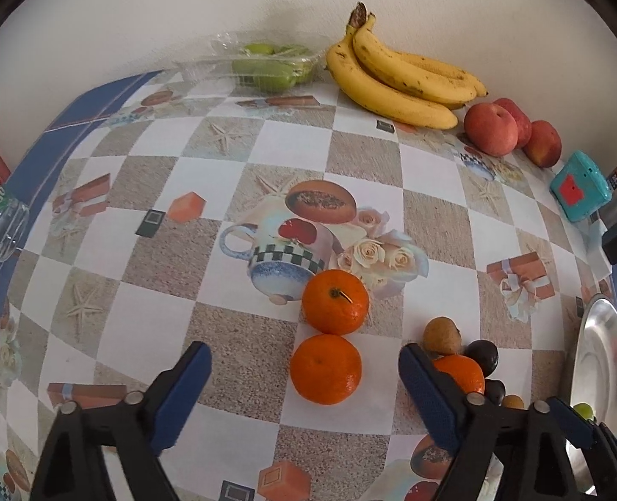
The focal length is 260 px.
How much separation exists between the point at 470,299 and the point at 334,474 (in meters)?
0.155

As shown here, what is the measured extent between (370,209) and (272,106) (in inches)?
6.59

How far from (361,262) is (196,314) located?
4.52 inches

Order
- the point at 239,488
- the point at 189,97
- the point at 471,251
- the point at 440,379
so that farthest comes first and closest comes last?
the point at 189,97 → the point at 471,251 → the point at 239,488 → the point at 440,379

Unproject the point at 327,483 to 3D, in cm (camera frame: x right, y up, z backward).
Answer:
(1.2, -13.4, -10.5)

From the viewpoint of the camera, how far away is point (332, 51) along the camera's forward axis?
244mm

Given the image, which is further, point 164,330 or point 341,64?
point 341,64

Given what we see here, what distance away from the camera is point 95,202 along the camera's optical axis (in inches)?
7.37

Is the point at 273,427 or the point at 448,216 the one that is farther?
the point at 448,216

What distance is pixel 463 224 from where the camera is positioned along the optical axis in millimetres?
200

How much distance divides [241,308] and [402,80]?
279mm

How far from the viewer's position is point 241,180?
0.667 ft

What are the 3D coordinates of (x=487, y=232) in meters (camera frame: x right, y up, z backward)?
(0.165, 0.020, -0.200)

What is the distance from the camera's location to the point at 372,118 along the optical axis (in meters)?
0.261

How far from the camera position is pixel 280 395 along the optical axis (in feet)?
0.434

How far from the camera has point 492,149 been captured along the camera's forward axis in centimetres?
24.6

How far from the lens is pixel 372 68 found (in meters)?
0.238

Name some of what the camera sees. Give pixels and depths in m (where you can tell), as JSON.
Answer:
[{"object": "tabletop", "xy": [159, 278], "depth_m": 0.160}, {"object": "glass mug", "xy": [1, 227]}]
